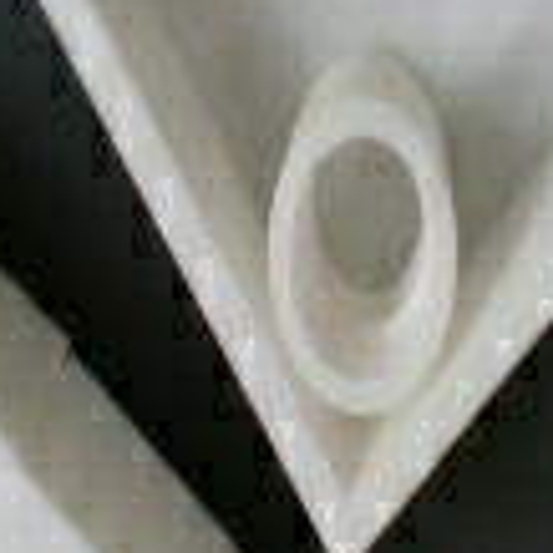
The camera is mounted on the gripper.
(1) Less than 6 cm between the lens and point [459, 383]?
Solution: No
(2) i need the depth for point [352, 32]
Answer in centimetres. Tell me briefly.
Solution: About 15.7 cm from the camera.
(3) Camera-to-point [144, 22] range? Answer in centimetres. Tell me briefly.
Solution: Estimated at 15.3 cm.
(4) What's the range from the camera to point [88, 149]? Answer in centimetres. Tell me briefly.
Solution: About 16.9 cm from the camera.
